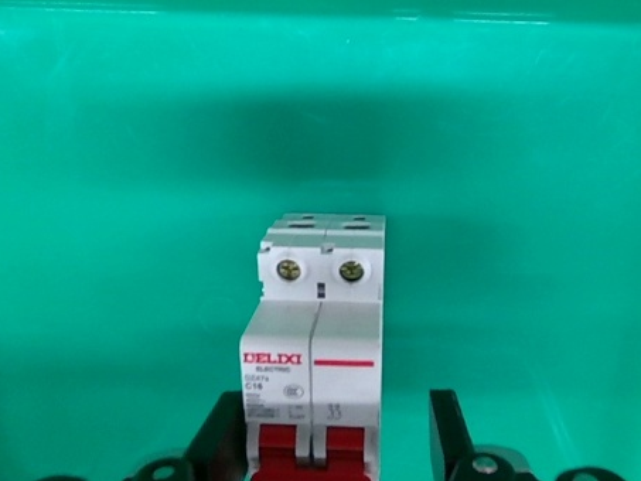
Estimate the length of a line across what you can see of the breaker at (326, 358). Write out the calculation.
True size ~ 3.5 cm
Edges: (240, 356), (380, 360)
Apparent size = sqrt((380 - 240)**2 + (360 - 356)**2) = 140 px
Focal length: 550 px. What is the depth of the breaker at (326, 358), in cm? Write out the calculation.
Distance = focal length * true size / apparent size = 550 * 3.5 / 140 = 13.8 cm
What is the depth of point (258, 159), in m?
0.190
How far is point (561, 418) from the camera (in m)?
0.214
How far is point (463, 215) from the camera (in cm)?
19.3
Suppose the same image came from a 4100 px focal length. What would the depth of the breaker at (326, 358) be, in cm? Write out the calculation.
Distance = focal length * true size / apparent size = 4100 * 3.5 / 140 = 102.5 cm
